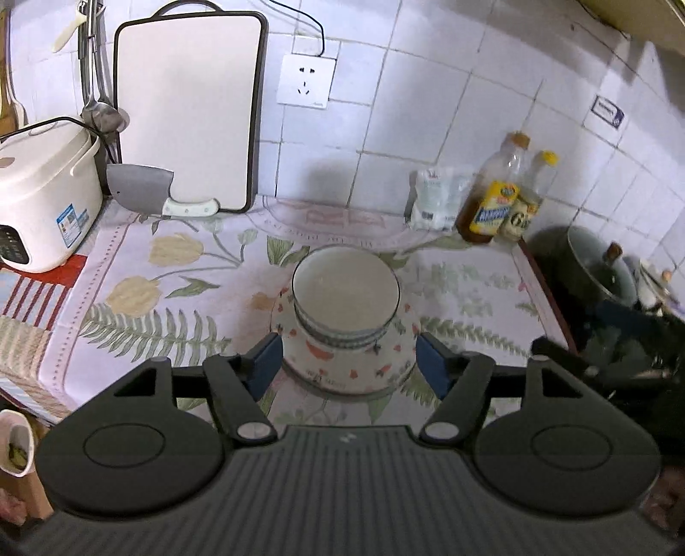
Which has more distance from the camera: the spot at (x=174, y=172) or the spot at (x=208, y=452)?
Answer: spot at (x=174, y=172)
Which has more distance from the camera: the spot at (x=493, y=244) or the spot at (x=513, y=350)?
Answer: spot at (x=493, y=244)
Which has more distance from the camera: the spot at (x=439, y=14) or the spot at (x=96, y=200)?
Answer: spot at (x=96, y=200)
